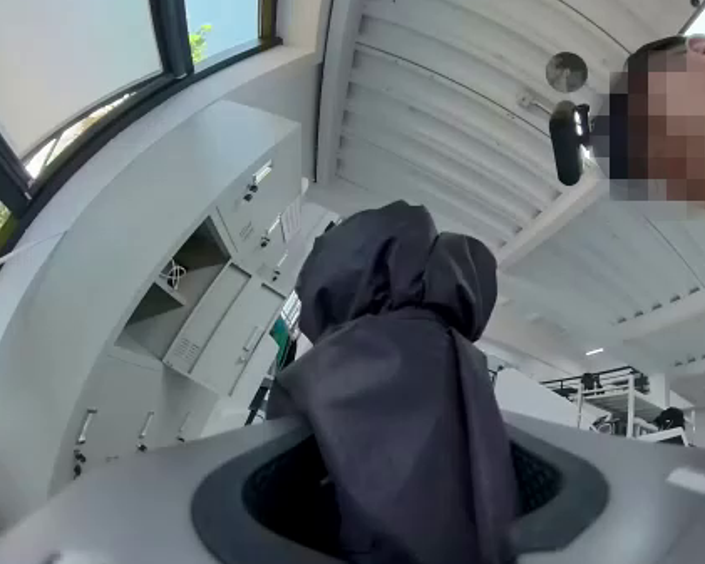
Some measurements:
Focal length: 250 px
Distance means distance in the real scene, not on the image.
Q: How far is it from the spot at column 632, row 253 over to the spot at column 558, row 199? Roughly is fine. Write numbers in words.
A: Ninety-one centimetres
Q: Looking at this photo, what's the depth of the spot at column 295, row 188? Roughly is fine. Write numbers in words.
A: One hundred nine centimetres
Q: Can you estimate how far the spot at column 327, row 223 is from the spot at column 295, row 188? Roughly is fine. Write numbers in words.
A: Two hundred thirty-one centimetres
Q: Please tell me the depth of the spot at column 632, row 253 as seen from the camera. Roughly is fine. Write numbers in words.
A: One hundred thirty-four centimetres
